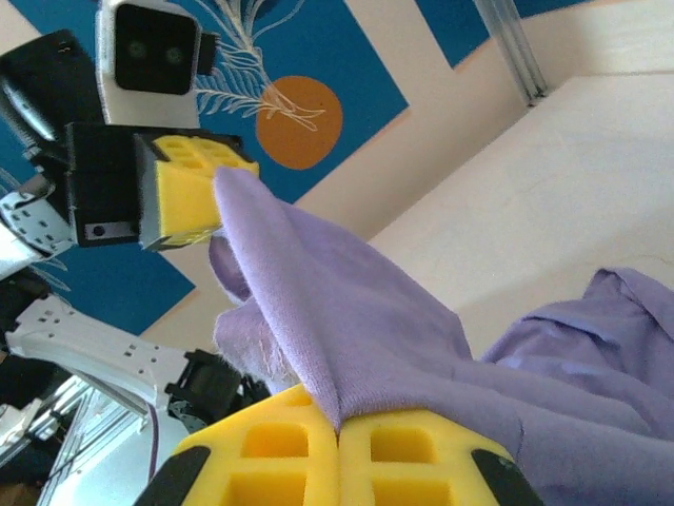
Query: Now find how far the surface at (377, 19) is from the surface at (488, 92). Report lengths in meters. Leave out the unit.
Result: 0.268
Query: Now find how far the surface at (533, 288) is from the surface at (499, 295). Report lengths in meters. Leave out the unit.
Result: 0.038
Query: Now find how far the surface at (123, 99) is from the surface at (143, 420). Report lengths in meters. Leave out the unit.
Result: 0.766
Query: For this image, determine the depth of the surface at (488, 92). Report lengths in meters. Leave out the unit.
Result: 0.823
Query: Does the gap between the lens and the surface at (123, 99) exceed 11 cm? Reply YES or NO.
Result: YES.
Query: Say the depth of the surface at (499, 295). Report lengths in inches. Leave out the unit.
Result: 19.1
